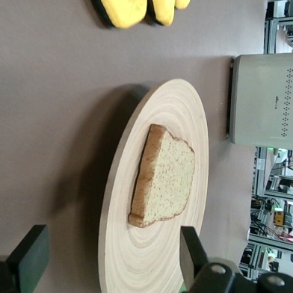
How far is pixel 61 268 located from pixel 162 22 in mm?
287

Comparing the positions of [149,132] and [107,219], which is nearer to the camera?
[107,219]

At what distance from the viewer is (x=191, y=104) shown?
395 millimetres

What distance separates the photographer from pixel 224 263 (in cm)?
11.7

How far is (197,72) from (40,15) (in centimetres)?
38.2

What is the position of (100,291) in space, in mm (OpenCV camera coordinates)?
(-51, 161, 321)

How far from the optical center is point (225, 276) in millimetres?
110

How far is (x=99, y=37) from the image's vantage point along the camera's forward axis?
27.2 centimetres

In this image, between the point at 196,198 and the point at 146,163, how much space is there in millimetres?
186

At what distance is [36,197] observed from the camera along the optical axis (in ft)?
0.731

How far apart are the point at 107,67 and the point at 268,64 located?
0.583m

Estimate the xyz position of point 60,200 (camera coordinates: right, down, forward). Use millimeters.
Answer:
(-74, 47, 249)

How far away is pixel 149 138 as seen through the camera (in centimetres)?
32.5

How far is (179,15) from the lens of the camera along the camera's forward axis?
0.440 metres

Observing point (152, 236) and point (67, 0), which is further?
point (152, 236)

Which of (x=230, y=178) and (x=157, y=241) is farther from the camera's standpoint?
(x=230, y=178)

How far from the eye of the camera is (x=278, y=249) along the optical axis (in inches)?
59.25
